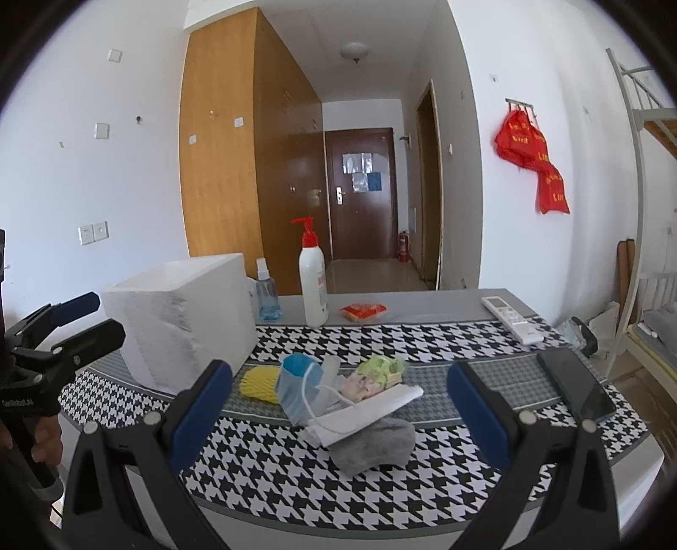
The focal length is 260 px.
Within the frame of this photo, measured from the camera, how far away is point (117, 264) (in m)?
0.960

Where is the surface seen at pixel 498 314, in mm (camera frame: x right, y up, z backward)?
(304, -51, -427)

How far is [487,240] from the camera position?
1230 millimetres

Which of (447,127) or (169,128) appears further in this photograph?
(447,127)

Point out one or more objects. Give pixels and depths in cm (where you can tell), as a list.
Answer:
- white foam box (182, 319): 24.4 cm
- green-pink packet (378, 374): 28.7 cm
- white remote (512, 317): 40.0 cm
- houndstooth cloth (295, 473): 19.7 cm
- yellow foam net (259, 383)
- blue spray bottle (266, 296): 50.2 cm

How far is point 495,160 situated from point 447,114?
2.192ft

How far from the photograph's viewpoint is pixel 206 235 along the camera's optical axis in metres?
1.524

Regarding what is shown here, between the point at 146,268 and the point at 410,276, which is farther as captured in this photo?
the point at 410,276

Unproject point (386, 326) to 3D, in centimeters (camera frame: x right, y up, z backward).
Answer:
(8.6, -7.1, -46.3)

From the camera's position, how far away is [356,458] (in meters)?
0.196

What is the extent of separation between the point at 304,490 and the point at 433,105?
2407 mm

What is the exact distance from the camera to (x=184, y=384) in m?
0.276

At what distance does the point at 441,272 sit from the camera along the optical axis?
213.7 cm

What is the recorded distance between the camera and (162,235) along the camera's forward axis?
1.297 meters

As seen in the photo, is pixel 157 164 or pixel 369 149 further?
pixel 369 149

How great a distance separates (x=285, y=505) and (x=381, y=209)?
388.7 cm

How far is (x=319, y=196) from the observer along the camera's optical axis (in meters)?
3.180

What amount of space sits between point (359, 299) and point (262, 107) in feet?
4.964
